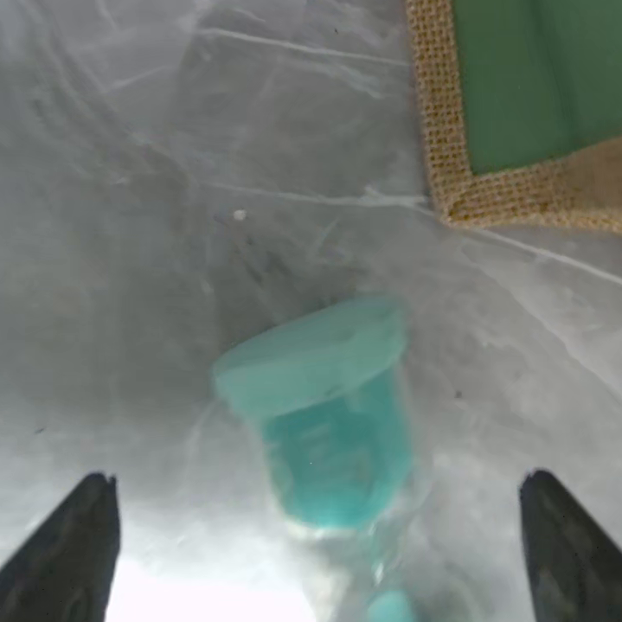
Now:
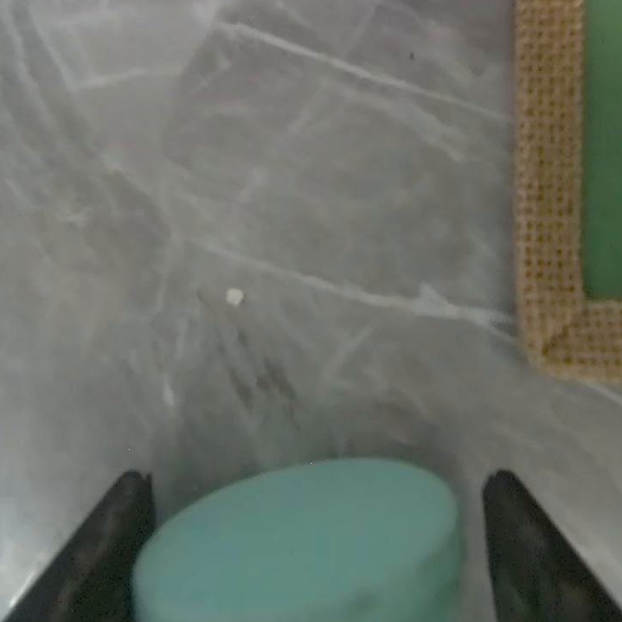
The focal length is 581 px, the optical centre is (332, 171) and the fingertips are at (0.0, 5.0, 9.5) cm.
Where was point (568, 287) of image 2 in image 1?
[461, 170]
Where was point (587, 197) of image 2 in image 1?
[466, 109]
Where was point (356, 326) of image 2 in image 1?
[325, 221]
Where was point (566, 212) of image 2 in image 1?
[453, 121]
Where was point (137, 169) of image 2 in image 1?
[159, 140]
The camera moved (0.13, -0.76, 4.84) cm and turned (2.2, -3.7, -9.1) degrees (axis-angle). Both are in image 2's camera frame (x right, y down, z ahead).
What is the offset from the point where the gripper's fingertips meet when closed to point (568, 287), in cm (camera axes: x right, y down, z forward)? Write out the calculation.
Match in image 1: (461, 170)
Lens distortion: small, but non-square pixels can throw off triangulation
Estimated depth: about 10.3 cm
Right of the camera: about 4.2 cm
Down from the camera: about 1.9 cm
From the fingertips = (right, down, depth) - fingertips = (4.2, 1.9, 10.3) - (0.0, 5.0, 9.5) = (4.2, -3.1, 0.8) cm
Between the fingers? no
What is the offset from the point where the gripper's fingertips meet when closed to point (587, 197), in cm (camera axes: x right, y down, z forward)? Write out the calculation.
Match in image 1: (466, 109)
Lens distortion: small
With the camera's turn undone = (466, 109) rotated by (-2.2, 3.7, 9.1) degrees = (512, 156)
Parallax in x = 512 - 587 = -75 px
Pixels from centre = 512 - 332 = 180 px
Depth = (focal length * move right - pixels from centre * move ahead) / parallax = (581 * 0.13 - 180 * 4.84) / (-75) = (75.53 - 871.2) / (-75) = -795.67 / (-75) = 10.6 cm
Right of the camera = (x - centre x) * depth / focal length = (587 - 332) * 10.6 / 581 = 4.7 cm
Down from the camera = (y - centre y) * depth / focal length = (197 - 171) * 10.6 / 581 = 0.5 cm
From the fingertips = (right, down, depth) - fingertips = (4.7, 0.5, 10.6) - (0.0, 5.0, 9.5) = (4.7, -4.5, 1.1) cm
Between the fingers? no
